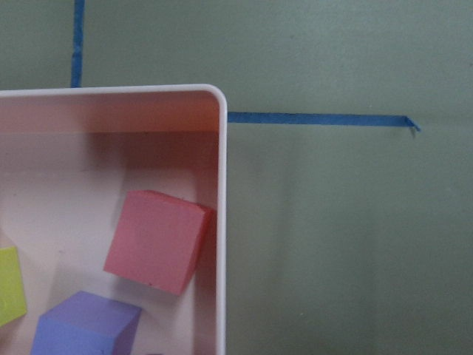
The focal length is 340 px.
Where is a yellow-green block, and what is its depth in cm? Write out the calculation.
Position in the image: (12, 293)
Edges: (13, 246), (13, 319)
Apparent size = 319 - 246 = 73 px
Real size: about 6.5 cm
Distance = focal length * real size / apparent size = 340 * 6.5 / 73 = 30.3 cm
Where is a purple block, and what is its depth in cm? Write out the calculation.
Position in the image: (89, 325)
Edges: (38, 323), (137, 323)
Apparent size = 137 - 38 = 99 px
Real size: about 7.8 cm
Distance = focal length * real size / apparent size = 340 * 7.8 / 99 = 26.8 cm
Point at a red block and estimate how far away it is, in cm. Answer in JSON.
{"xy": [161, 228], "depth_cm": 25.5}
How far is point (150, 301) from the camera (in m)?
0.311
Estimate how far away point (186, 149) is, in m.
0.316
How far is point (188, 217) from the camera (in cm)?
25.4
